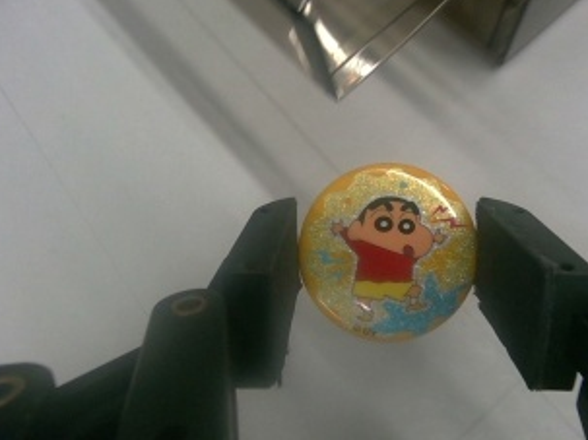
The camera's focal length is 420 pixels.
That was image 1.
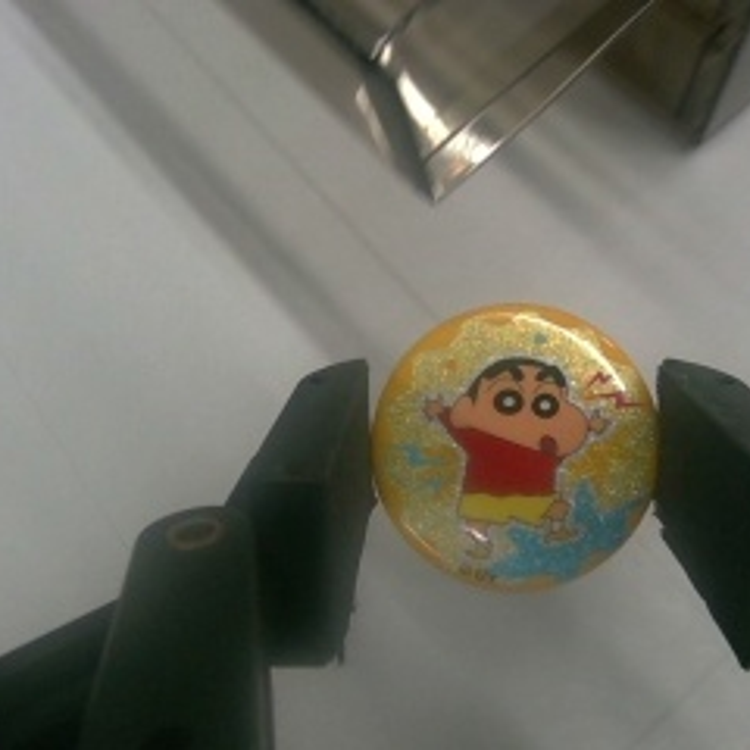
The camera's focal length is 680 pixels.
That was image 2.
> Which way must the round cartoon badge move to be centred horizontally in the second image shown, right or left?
left
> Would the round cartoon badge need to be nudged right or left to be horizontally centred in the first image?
left
